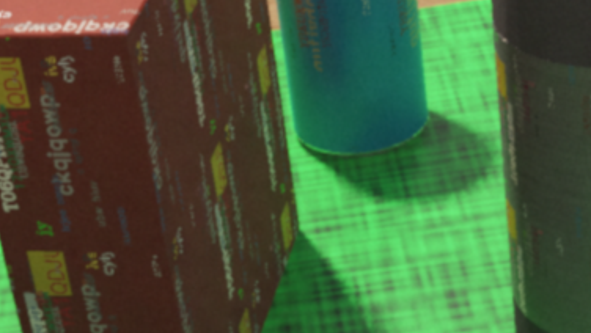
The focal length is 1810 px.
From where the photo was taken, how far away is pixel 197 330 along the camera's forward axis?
2.189 feet

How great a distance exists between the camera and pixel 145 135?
1.990 ft

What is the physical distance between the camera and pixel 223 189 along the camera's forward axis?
0.70 meters

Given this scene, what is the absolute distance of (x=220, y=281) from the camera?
0.70m

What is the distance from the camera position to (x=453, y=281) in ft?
2.54

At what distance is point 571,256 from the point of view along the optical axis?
644 mm

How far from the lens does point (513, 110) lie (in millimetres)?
634
